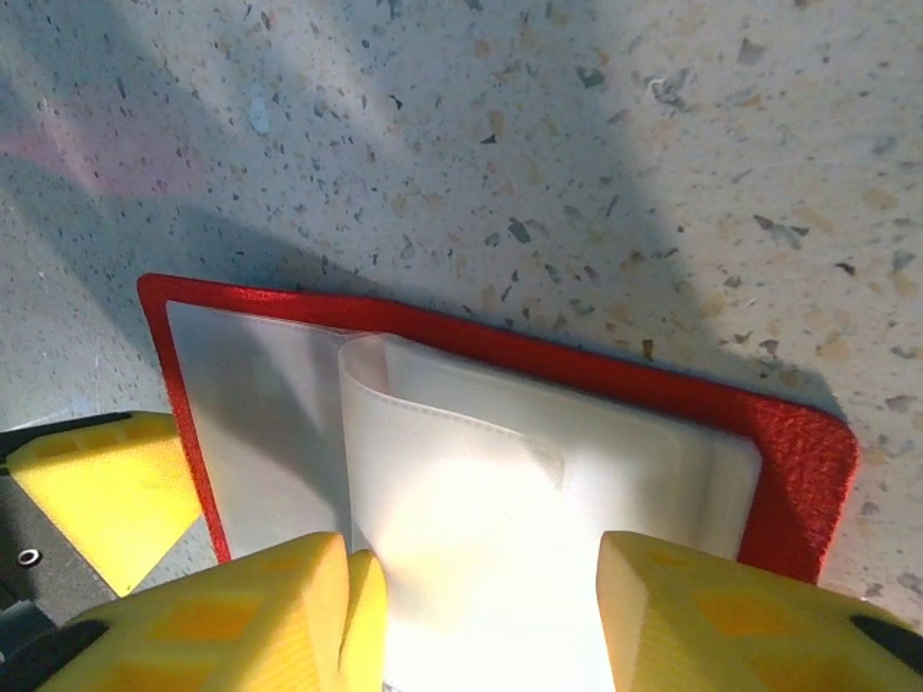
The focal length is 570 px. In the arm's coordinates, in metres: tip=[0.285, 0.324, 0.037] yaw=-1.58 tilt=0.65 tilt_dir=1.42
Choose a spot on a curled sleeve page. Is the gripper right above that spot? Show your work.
Curled sleeve page: at (476, 476)
Going straight down, the gripper lands at: (524, 511)
Gap right in the image ≈ -0.010 m
Gap up in the image ≈ 0.005 m
Image right, in the arm's axes = (cos(yaw), sin(yaw)) = (cos(-1.58), sin(-1.58)) = (-0.009, -1.000)
Image up, in the arm's axes = (-sin(yaw), cos(yaw)) = (1.000, -0.009)
Move = gap right · image right + gap up · image up = -0.010 · (-0.009, -1.000) + 0.005 · (1.000, -0.009) = (0.005, 0.010) m
Goal = tip + move = (0.285, 0.324) + (0.005, 0.010) = (0.290, 0.334) m
Distance to move = √(0.005² + 0.010²) = 0.011 m
Lined up (within 0.02 m)? 0.011 < 0.02, so yes
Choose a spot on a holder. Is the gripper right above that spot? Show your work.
Holder: at (801, 462)
Going straight down, the gripper lands at: (524, 511)
Gap right in the image ≈ 0.041 m
Gap up in the image ≈ 0.021 m
Image right, in the arm's axes = (cos(yaw), sin(yaw)) = (cos(-1.58), sin(-1.58)) = (-0.009, -1.000)
Image up, in the arm's axes = (-sin(yaw), cos(yaw)) = (1.000, -0.009)
Move = gap right · image right + gap up · image up = 0.041 · (-0.009, -1.000) + 0.021 · (1.000, -0.009) = (0.021, -0.041) m
Goal = tip + move = (0.285, 0.324) + (0.021, -0.041) = (0.306, 0.283) m
Distance to move = √(0.021² + (-0.041)²) = 0.046 m
Lined up (within 0.02 m)? 0.046 ≥ 0.02, so no
